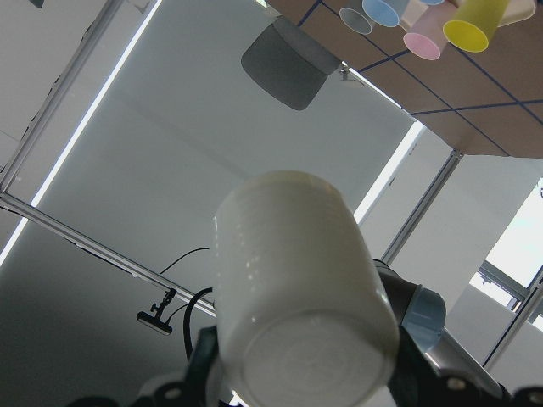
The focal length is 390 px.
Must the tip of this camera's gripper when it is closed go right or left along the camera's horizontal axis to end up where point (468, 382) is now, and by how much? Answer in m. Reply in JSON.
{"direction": "right", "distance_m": 0.041}

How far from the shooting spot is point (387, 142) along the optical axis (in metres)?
2.493

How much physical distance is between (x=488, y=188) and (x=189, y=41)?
2.093 meters

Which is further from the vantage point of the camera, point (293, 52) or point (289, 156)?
point (289, 156)

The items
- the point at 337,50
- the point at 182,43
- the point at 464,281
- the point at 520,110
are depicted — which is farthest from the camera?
the point at 464,281

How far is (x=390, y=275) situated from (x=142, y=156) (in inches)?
84.16

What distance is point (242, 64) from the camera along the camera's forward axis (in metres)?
1.988

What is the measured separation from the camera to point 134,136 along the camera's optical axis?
2.338m

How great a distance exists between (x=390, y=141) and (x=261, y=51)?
1020 millimetres

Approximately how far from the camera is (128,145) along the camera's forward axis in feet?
7.684

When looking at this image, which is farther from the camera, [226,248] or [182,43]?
[182,43]

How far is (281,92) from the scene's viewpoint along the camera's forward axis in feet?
6.716

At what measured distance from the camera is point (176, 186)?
7.906 feet

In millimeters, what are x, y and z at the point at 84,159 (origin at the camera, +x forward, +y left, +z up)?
(2331, 1116, 259)

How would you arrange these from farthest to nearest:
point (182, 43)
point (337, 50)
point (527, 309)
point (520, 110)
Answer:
point (182, 43) > point (527, 309) > point (337, 50) > point (520, 110)

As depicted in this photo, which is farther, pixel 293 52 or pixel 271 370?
pixel 293 52

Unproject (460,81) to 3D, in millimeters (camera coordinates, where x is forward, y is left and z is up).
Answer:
(946, -449, 293)

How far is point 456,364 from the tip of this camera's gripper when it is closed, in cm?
48.7

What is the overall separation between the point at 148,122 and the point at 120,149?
229mm

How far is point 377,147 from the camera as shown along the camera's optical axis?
8.176 ft

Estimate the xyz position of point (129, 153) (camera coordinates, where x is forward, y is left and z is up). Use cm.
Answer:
(235.0, 85.6, 30.1)

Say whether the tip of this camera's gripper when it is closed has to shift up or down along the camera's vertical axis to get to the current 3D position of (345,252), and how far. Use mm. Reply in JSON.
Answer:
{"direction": "up", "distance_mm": 41}

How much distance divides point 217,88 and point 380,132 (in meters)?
1.039

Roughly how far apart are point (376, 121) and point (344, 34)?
4.779 ft

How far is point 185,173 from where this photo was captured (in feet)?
7.879

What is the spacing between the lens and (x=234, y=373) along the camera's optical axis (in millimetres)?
125

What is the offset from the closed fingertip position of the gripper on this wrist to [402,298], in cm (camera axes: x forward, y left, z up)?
(28.1, -13.3, -4.9)
